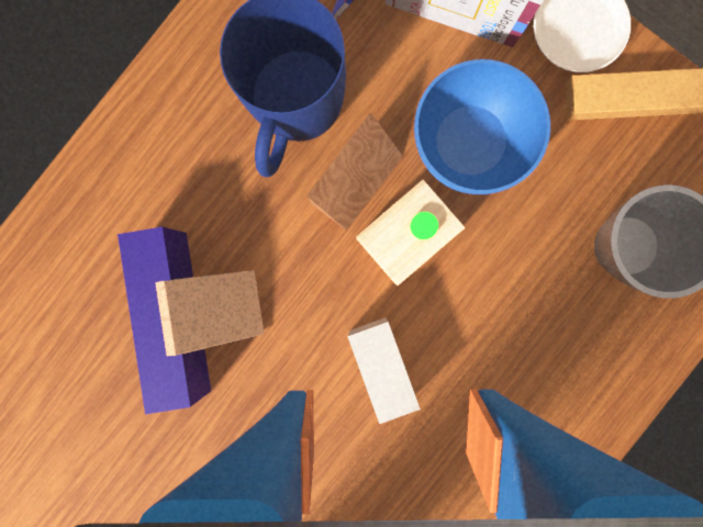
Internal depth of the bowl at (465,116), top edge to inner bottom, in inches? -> 1.6
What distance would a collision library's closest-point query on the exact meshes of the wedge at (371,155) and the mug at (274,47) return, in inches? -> 0.9
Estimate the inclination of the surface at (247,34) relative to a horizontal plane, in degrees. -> 89
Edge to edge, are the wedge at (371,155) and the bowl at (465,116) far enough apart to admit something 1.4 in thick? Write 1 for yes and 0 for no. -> 0
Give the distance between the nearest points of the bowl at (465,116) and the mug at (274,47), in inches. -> 2.1
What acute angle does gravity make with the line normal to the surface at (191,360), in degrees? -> 90
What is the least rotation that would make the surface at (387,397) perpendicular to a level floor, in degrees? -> 90
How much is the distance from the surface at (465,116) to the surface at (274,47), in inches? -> 6.3
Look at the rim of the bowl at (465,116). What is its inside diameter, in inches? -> 3.6
